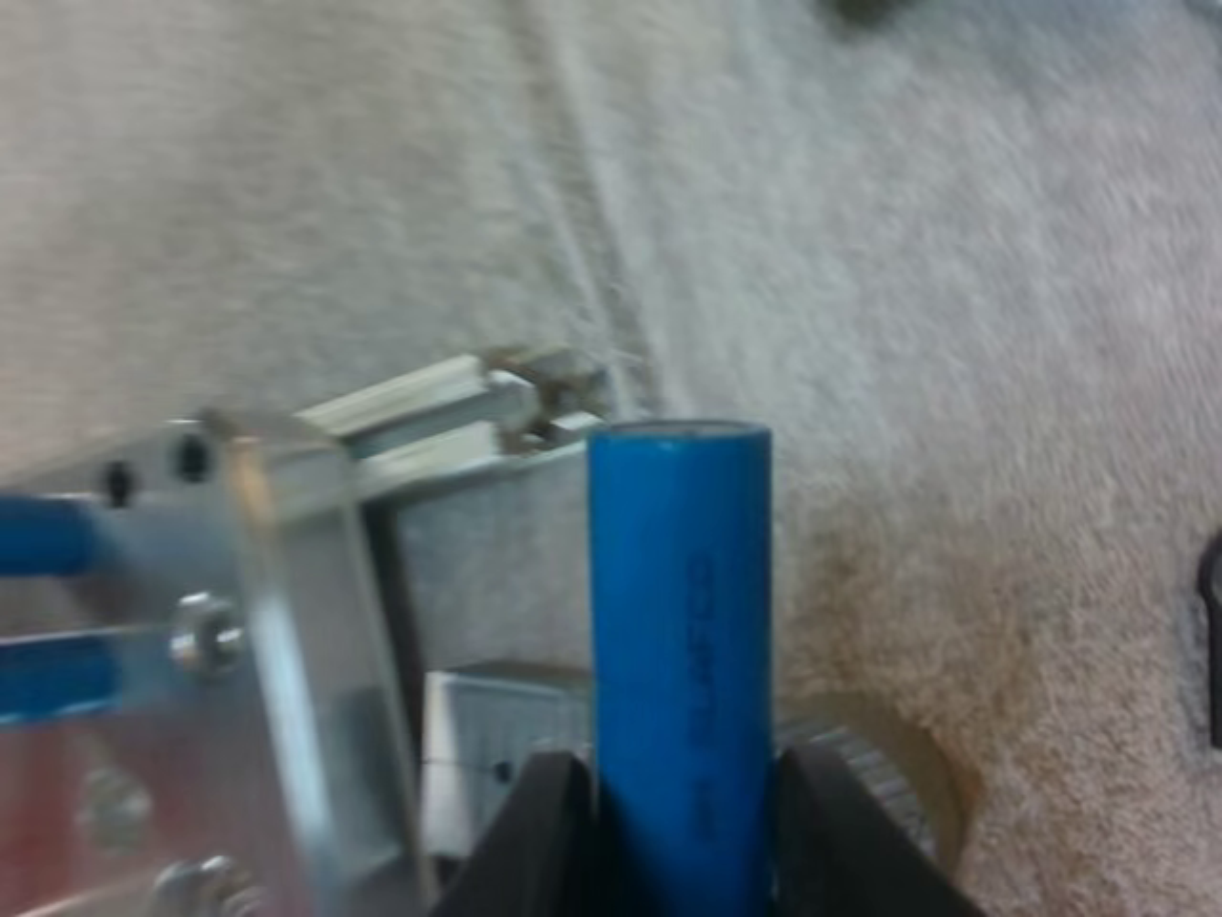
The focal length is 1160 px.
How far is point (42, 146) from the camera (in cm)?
34.0
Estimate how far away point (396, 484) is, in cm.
26.6
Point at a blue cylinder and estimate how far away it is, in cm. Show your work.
Position in the image: (680, 491)
Edge pixels: (596, 670), (769, 669)
Size in pixels = √((769 − 596)² + (670 − 669)²) = 173 px
Real size ≈ 1.4 cm
Distance from the camera = focal length × real size / size in pixels = 1160 × 1.4 / 173 = 9.4 cm
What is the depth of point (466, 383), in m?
0.256
